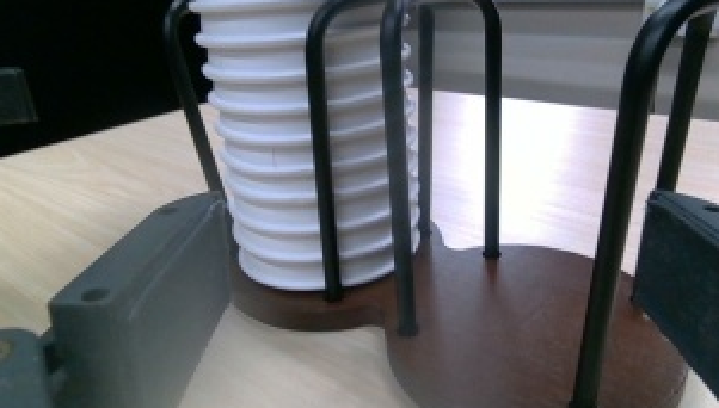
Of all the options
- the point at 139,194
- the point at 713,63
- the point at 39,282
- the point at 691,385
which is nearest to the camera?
the point at 691,385

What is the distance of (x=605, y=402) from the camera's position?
0.154m

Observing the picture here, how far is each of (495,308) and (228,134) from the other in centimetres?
12.3

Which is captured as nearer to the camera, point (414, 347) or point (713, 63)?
point (414, 347)

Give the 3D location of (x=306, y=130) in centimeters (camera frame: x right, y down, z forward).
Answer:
(-1.9, -2.7, 19.1)

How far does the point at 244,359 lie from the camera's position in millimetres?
204

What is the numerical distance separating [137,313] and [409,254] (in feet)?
0.398

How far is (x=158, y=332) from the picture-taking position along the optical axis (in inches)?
2.85

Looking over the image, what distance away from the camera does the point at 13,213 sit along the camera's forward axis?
35.7cm

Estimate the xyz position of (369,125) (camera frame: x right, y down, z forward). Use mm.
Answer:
(4, -30, 196)

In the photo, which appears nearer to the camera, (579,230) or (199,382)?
(199,382)

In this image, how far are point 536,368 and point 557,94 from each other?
146.3 centimetres

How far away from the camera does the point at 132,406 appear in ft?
0.224

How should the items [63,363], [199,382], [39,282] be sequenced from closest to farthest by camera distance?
[63,363] → [199,382] → [39,282]

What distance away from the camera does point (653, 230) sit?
0.091 meters

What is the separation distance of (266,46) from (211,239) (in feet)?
0.354

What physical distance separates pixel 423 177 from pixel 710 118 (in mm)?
1355

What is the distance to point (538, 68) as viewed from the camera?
1.491 m

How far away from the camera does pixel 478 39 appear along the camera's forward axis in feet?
5.161

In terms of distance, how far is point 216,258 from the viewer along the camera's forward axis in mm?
91

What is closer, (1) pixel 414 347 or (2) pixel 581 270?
(1) pixel 414 347

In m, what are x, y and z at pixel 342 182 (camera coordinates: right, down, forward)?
(-0.006, -0.008, 0.200)
